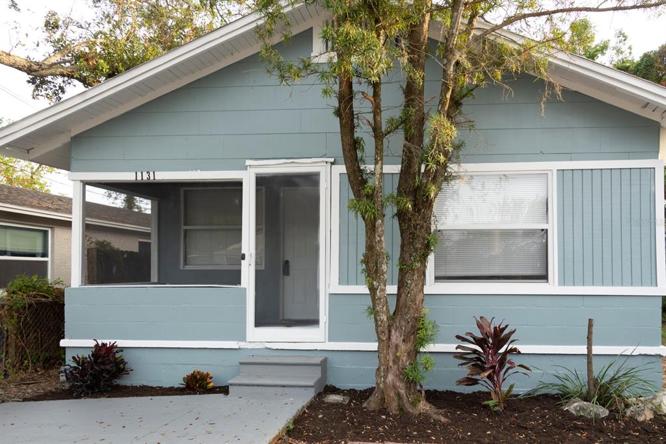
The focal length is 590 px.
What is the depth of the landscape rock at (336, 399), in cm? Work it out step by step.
Opposite edges: (324, 398), (349, 400)
True size: about 26.0 cm
Size in pixels = sqrt((349 - 324)^2 + (400 - 398)^2) = 25 px
Distance = focal length * true size / size in pixels = 590 * 26.0 / 25 = 613.6 cm
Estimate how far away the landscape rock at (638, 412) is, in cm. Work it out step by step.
Opposite edges: (628, 408), (653, 418)
True size: about 25.4 cm
Size in pixels = sqrt((653 - 628)^2 + (418 - 408)^2) = 27 px
Distance = focal length * true size / size in pixels = 590 * 25.4 / 27 = 555.0 cm
